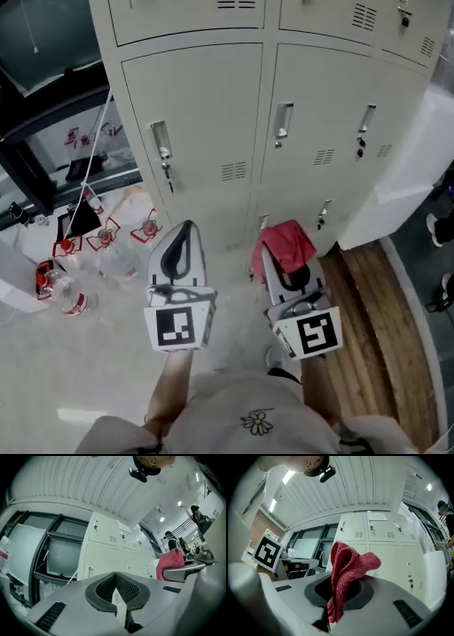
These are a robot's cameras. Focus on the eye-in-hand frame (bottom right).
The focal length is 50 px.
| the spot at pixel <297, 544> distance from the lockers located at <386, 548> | 10ft. |
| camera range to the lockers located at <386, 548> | 1ft. |
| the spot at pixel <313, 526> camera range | 7ft. |
